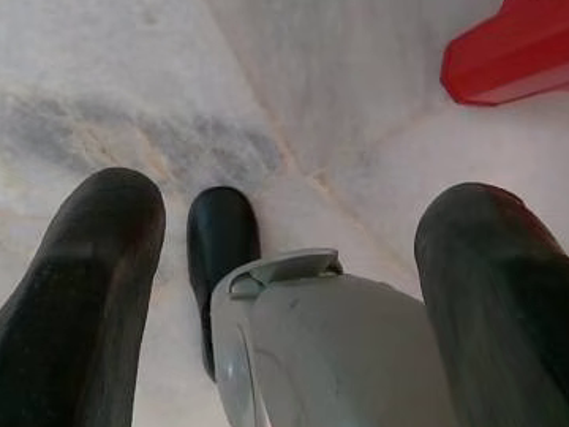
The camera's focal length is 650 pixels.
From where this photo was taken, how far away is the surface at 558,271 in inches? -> 3.1 inches
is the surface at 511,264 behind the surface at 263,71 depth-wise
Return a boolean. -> false
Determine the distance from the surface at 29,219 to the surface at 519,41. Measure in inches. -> 19.0 inches
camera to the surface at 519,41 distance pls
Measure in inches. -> 21.4 inches
